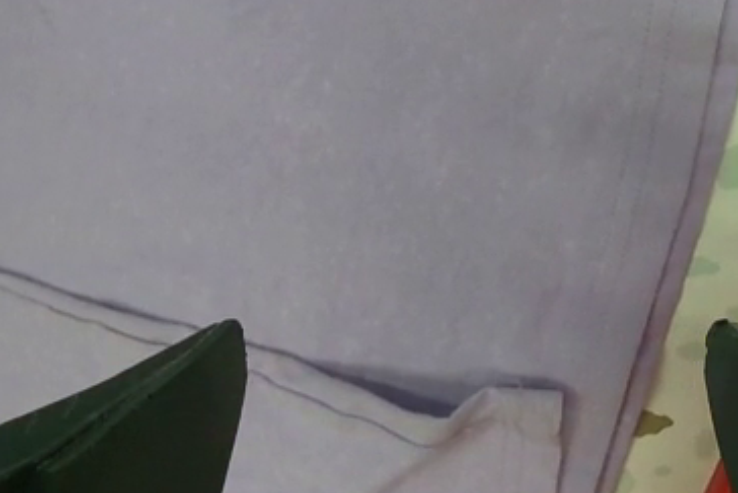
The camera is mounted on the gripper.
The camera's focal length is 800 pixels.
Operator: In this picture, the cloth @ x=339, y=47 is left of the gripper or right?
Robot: left
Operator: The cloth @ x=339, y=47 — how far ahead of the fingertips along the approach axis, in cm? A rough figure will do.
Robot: 13 centimetres
